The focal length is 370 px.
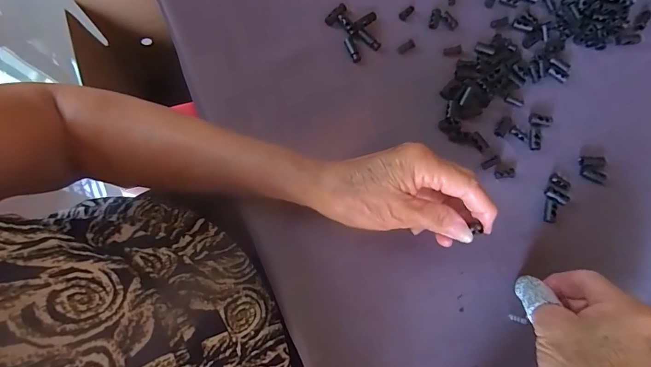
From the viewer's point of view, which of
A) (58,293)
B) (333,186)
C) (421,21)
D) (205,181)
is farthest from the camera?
(421,21)

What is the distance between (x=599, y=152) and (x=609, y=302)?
5.82 inches

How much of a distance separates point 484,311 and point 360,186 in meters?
0.15

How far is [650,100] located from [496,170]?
0.537 feet

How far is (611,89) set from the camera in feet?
1.13

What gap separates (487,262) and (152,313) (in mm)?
261

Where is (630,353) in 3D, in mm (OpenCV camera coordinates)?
(177, 99, 215)

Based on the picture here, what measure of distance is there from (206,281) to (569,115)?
0.35m

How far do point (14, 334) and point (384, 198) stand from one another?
0.699 ft

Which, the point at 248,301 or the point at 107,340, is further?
the point at 248,301

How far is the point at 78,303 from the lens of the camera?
20.7cm

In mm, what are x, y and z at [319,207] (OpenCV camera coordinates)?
(-4, 18, 272)

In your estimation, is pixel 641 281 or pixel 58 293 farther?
pixel 641 281

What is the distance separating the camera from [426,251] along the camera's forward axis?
1.032 ft

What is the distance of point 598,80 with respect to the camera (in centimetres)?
34.8

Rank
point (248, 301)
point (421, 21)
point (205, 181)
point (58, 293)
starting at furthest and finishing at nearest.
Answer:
point (421, 21), point (248, 301), point (205, 181), point (58, 293)

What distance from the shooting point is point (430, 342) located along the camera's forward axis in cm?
29.9

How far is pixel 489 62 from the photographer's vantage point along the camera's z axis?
350 millimetres

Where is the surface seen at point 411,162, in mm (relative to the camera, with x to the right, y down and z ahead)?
(59, -15, 255)

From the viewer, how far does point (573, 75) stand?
1.137 ft

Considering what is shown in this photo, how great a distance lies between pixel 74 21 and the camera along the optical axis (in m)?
0.68

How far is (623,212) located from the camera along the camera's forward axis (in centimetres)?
31.1
